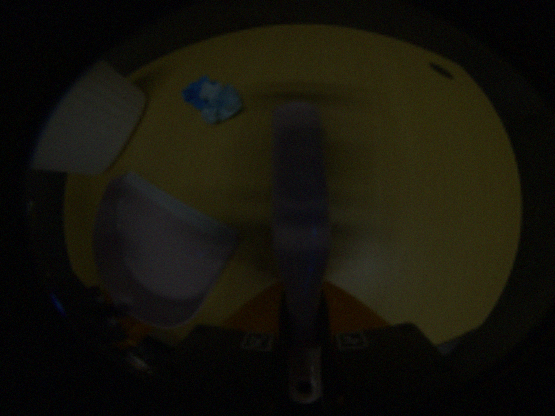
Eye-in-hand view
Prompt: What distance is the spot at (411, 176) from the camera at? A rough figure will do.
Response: Somewhere near 14cm.

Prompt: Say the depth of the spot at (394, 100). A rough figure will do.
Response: Its depth is about 15cm.

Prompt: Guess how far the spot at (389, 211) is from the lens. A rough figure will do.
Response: I'd say 14cm.

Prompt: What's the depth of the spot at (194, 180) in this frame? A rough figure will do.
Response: I'd say 18cm.

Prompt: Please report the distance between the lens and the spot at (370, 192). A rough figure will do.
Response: About 15cm.

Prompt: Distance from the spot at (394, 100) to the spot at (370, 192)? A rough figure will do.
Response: I'd say 14cm.

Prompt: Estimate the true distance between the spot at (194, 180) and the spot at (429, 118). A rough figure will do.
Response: About 28cm apart.

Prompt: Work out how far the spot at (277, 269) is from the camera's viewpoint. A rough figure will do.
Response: I'd say 16cm.

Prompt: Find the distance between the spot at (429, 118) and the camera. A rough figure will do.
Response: 14cm.

